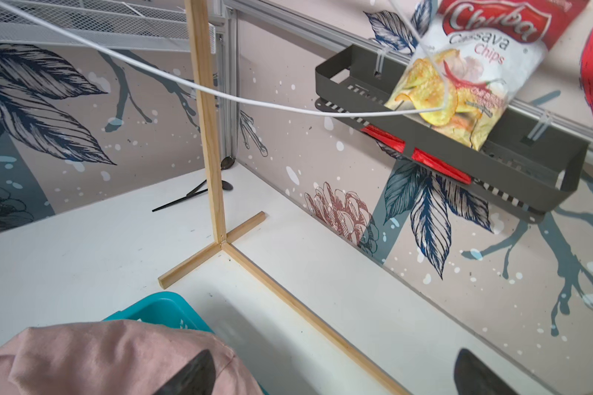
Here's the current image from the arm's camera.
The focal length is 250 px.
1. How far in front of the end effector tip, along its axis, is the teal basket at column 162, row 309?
206 mm.
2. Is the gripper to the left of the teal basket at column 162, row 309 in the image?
No.
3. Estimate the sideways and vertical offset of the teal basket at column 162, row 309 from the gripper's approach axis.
251 mm left; 185 mm down.
